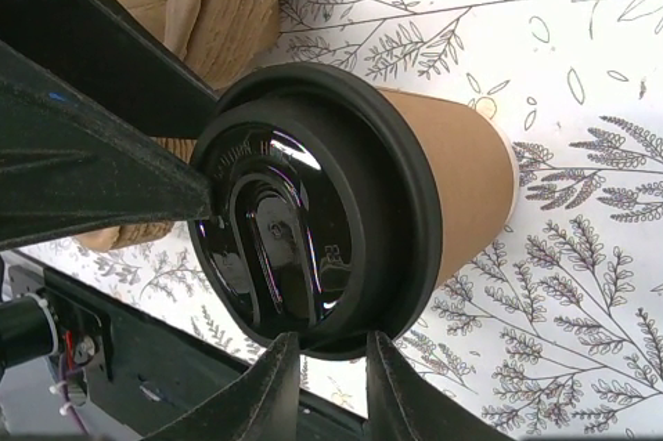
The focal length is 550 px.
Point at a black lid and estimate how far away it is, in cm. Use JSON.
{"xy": [314, 248], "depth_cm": 14.3}
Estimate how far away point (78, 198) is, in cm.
15.6
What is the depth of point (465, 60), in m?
0.21
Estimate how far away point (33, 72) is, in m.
0.13
